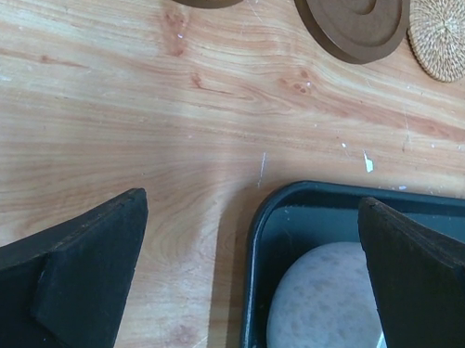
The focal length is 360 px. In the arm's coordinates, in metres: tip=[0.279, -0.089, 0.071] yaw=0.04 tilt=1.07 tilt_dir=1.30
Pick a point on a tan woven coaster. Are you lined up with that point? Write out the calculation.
Tan woven coaster: at (442, 32)
Going straight down, the gripper lands at: (196, 199)
Error right in the image ≈ 0.216 m
Error up in the image ≈ 0.149 m
Image right, in the arm's axes = (cos(yaw), sin(yaw)) = (cos(0.04), sin(0.04)) = (0.999, 0.040)
Image up, in the arm's axes = (-sin(yaw), cos(yaw)) = (-0.040, 0.999)
Move = error right * image right + error up * image up = 0.216 * (0.999, 0.040) + 0.149 * (-0.040, 0.999) = (0.210, 0.157) m
New position = tip + move = (0.279, -0.089) + (0.210, 0.157) = (0.489, 0.068) m
Length of the move = sqrt(0.210^2 + 0.157^2) = 0.262 m
Lined up (within 0.02 m)? 0.262 >= 0.02, so no
